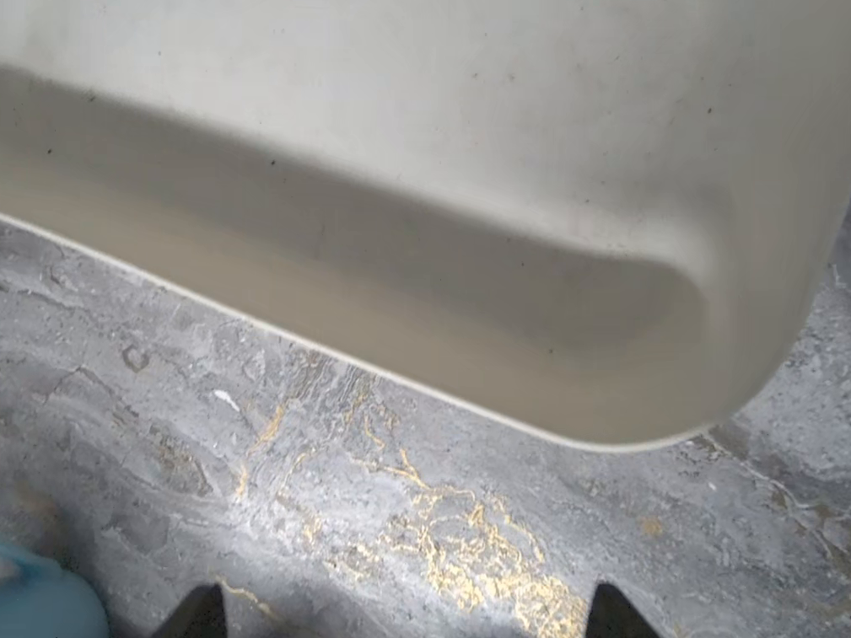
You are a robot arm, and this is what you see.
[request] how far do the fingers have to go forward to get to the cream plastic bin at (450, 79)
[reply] About 18.5 centimeters, forward only.
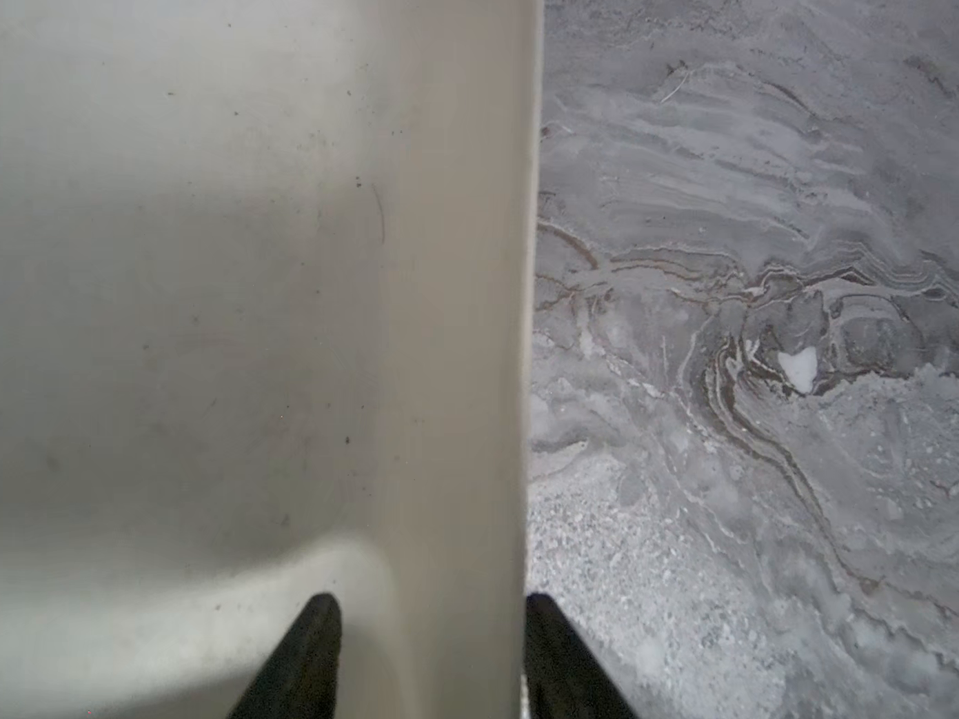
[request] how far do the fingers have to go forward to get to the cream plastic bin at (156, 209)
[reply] About 7.1 centimeters, forward only.
